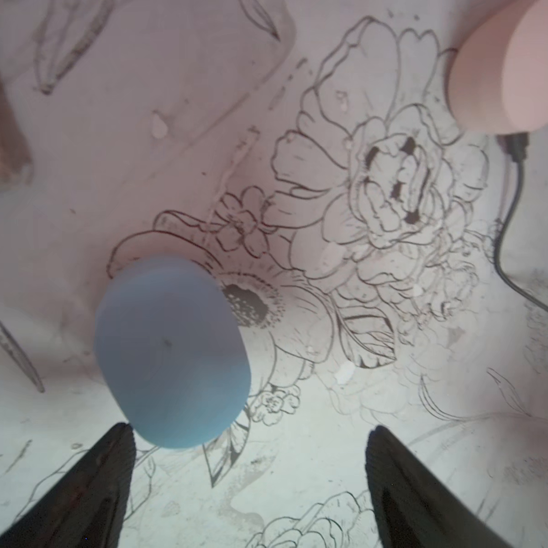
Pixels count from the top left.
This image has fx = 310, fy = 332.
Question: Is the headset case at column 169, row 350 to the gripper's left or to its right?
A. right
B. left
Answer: B

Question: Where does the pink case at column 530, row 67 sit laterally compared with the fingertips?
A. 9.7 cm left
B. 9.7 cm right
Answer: B

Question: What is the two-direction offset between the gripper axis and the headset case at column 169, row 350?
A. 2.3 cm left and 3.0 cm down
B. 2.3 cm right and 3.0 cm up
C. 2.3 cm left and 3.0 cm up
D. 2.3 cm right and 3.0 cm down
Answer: C

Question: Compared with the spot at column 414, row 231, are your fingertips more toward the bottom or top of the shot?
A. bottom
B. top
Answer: A

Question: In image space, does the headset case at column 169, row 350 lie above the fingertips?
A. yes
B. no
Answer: A

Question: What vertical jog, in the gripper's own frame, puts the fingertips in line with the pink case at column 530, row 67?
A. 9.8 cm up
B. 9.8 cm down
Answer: A

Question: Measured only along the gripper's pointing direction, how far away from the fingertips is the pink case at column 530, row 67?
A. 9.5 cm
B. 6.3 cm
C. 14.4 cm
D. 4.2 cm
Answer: B

